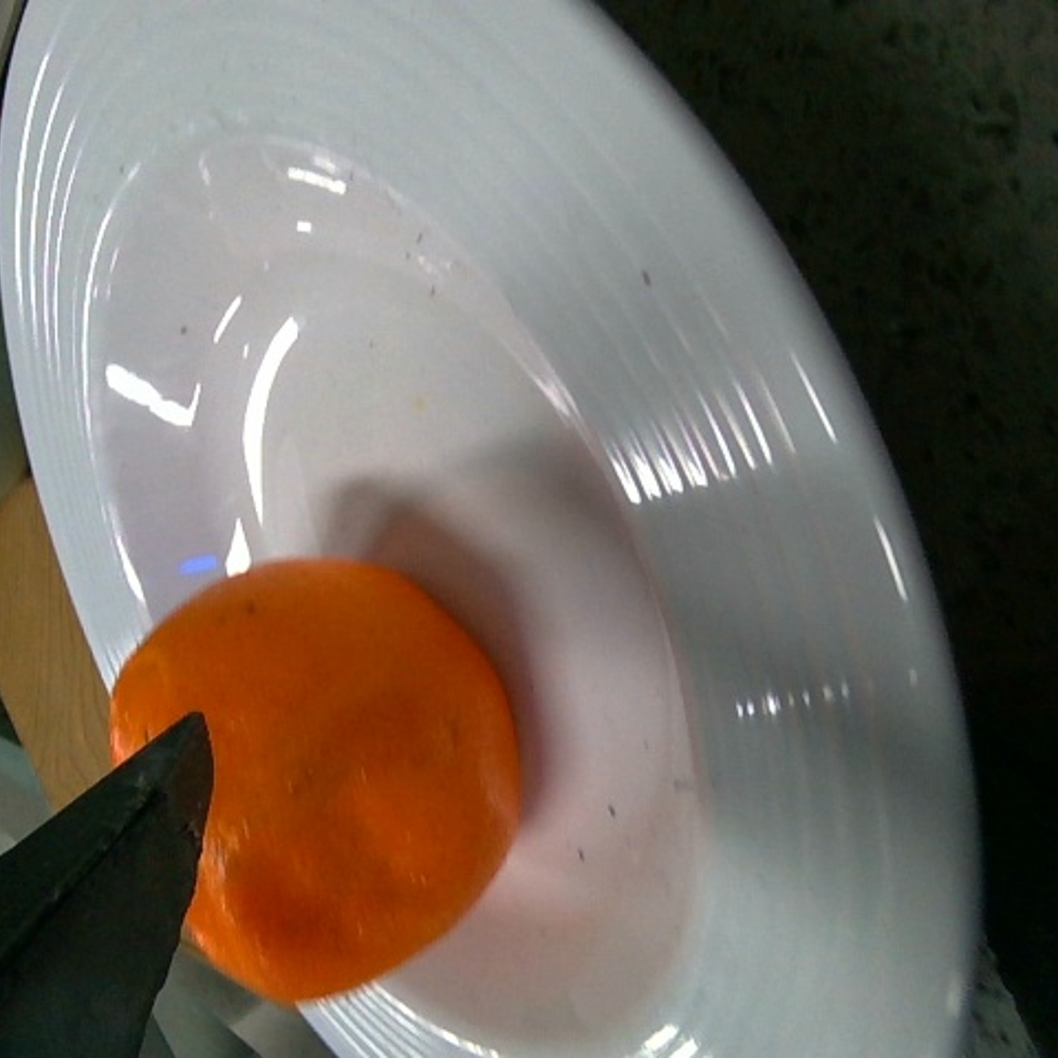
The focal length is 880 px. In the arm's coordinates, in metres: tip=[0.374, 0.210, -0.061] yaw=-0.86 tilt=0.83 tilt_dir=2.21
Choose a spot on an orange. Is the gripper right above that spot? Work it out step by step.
Orange: at (364, 799)
Going straight down, the gripper lands at: (688, 651)
Gap right in the picture ~ -0.027 m
Gap up in the picture ~ -0.024 m
Picture right, in the arm's axes = (cos(yaw), sin(yaw)) = (cos(-0.86), sin(-0.86)) = (0.652, -0.758)
Picture up, in the arm's axes = (-sin(yaw), cos(yaw)) = (0.758, 0.652)
Move = gap right * picture right + gap up * picture up = -0.027 * (0.652, -0.758) + (-0.024) * (0.758, 0.652) = (-0.036, 0.005) m
Target = tip + move = (0.374, 0.210) + (-0.036, 0.005) = (0.338, 0.215) m
Length of the move = sqrt((-0.036)**2 + 0.005**2) = 0.036 m
Lined up (within 0.02 m)? 0.036 >= 0.02, so no
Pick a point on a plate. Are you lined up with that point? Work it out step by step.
Plate: at (389, 281)
Going straight down, the gripper lands at: (688, 651)
Gap right in the picture ~ -0.058 m
Gap up in the picture ~ 0.040 m
Picture right, in the arm's axes = (cos(yaw), sin(yaw)) = (cos(-0.86), sin(-0.86)) = (0.652, -0.758)
Picture up, in the arm's axes = (-sin(yaw), cos(yaw)) = (0.758, 0.652)
Move = gap right * picture right + gap up * picture up = -0.058 * (0.652, -0.758) + 0.040 * (0.758, 0.652) = (-0.007, 0.070) m
Target = tip + move = (0.374, 0.210) + (-0.007, 0.070) = (0.367, 0.280) m
Length of the move = sqrt((-0.007)**2 + 0.070**2) = 0.070 m
Lined up (within 0.02 m)? 0.070 >= 0.02, so no
